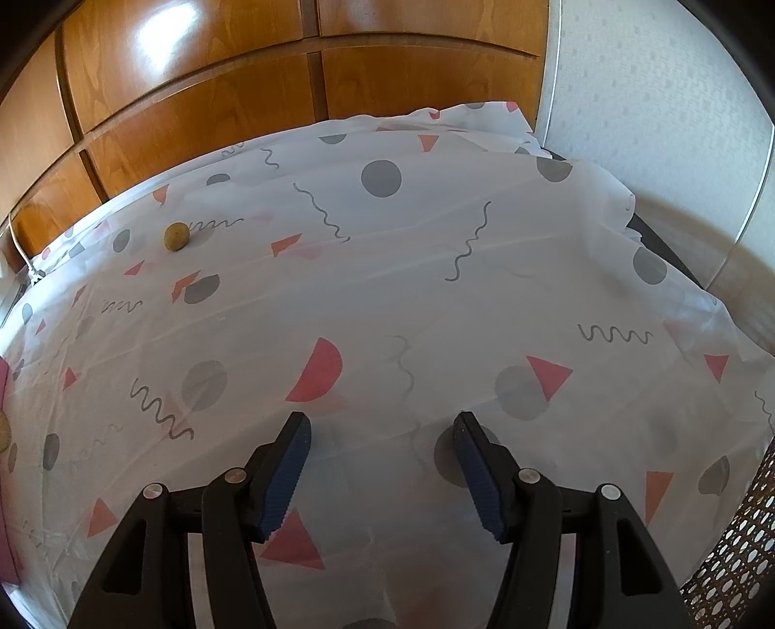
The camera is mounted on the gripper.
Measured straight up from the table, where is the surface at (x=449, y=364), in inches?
0.0 in.
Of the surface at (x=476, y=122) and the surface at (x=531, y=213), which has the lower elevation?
The surface at (x=531, y=213).
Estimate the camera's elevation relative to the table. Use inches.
4.8 in.
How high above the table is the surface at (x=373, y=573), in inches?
0.0 in.
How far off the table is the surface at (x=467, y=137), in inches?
1.3 in.
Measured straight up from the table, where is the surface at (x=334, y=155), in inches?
0.9 in.
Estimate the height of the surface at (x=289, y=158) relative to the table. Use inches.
1.1 in.
